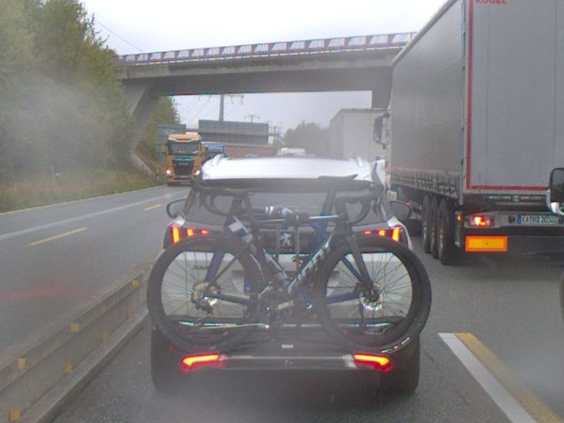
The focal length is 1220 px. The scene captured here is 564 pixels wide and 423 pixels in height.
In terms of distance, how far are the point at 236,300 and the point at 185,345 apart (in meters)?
0.38

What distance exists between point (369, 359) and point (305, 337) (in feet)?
1.26

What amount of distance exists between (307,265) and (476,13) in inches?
396

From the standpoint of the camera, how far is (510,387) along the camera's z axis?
28.0ft

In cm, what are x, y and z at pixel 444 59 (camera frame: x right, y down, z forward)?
(224, -200, 1669)

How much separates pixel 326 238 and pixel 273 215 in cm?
35

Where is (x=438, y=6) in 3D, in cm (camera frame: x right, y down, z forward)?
(214, -266, 1648)

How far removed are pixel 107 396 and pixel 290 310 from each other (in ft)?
4.32

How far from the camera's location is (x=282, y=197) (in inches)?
278

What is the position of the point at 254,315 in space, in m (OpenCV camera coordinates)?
(-0.16, 0.57, 7.03)

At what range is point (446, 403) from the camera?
271 inches

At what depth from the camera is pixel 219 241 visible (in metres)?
6.99

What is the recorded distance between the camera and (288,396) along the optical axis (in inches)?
272

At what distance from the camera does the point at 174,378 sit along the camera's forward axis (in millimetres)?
6950

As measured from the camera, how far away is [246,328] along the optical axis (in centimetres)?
694

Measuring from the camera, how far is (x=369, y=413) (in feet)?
22.9

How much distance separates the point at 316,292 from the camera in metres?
7.02
